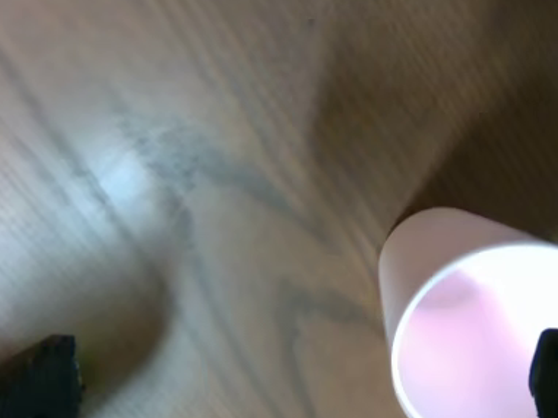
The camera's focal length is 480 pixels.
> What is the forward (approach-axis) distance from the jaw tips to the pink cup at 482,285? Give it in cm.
I'd say 11.2 cm.
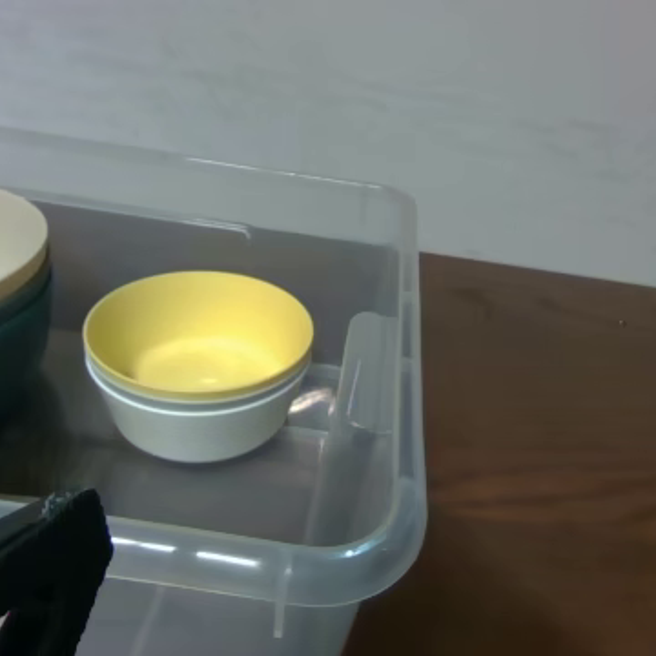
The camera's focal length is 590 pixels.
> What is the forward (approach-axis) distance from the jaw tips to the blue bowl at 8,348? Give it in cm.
I'd say 18.2 cm.
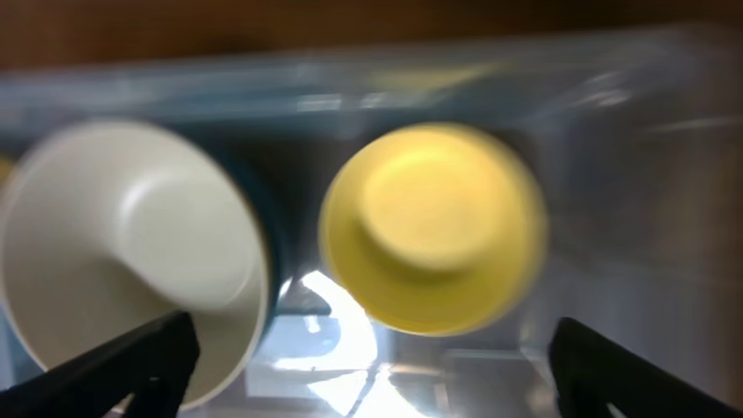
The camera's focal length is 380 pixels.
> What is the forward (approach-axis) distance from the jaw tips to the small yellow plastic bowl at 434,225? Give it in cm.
I'd say 15.8 cm.
